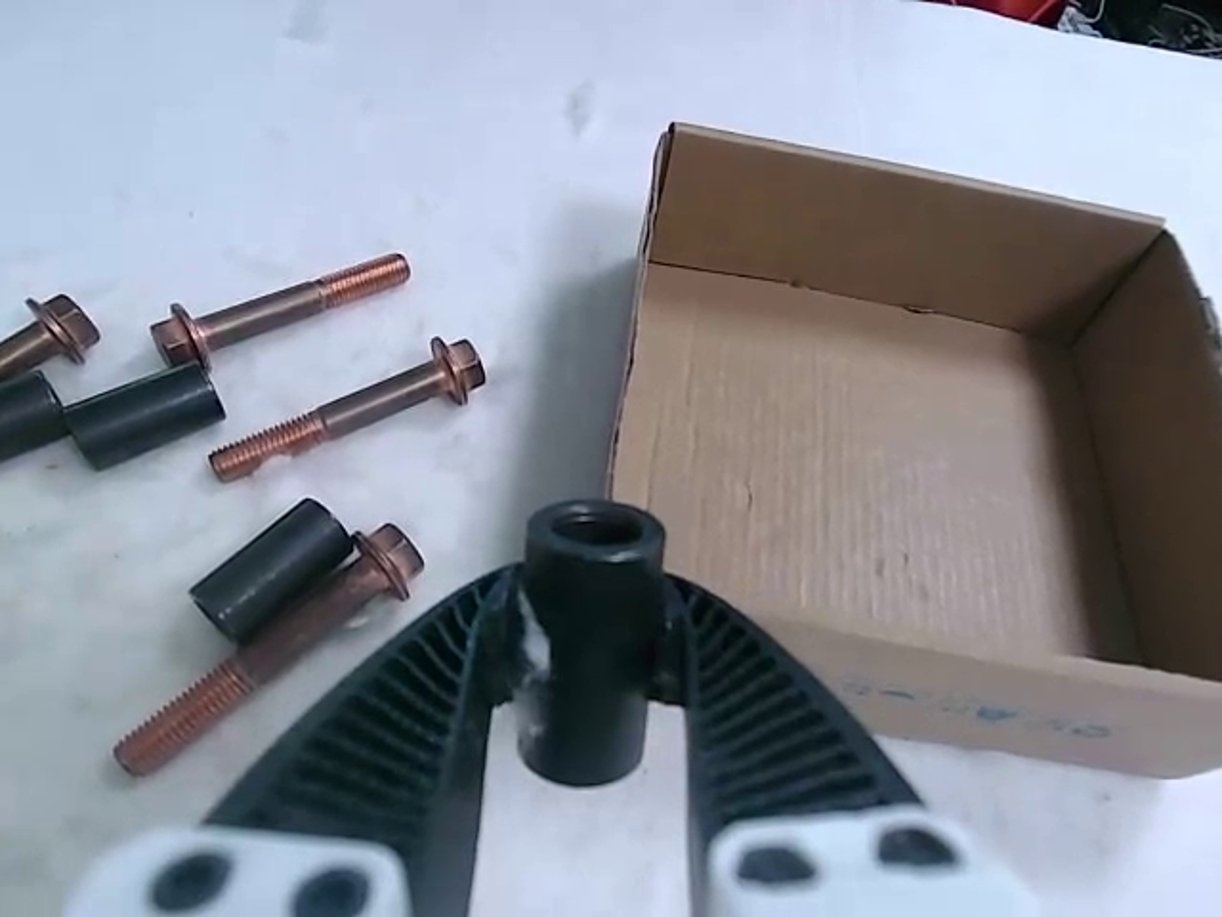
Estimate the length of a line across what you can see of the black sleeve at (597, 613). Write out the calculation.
True span: about 4.1 cm
Endpoints: (590, 785), (602, 500)
Span in pixels = sqrt((602 - 590)^2 + (785 - 500)^2) = 285 px
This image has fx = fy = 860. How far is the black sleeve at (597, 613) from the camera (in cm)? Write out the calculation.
Depth = focal length * true span / span in pixels = 860 * 4.1 / 285 = 12.4 cm
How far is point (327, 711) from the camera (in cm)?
9.8
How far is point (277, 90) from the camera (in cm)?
30.4
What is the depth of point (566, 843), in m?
0.186
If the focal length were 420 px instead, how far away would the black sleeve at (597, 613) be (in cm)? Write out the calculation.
Depth = focal length * true span / span in pixels = 420 * 4.1 / 285 = 6.0 cm
